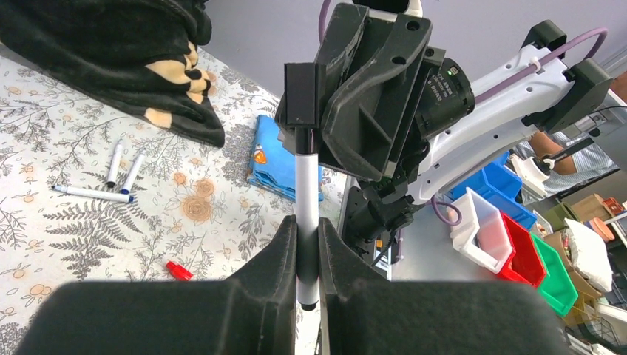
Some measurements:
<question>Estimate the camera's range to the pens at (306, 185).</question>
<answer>approximately 122 mm</answer>
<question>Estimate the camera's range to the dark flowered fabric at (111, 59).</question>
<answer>approximately 475 mm</answer>
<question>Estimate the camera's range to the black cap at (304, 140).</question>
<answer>approximately 120 mm</answer>
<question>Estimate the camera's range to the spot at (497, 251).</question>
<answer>approximately 769 mm</answer>
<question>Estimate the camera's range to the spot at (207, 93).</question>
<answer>approximately 602 mm</answer>
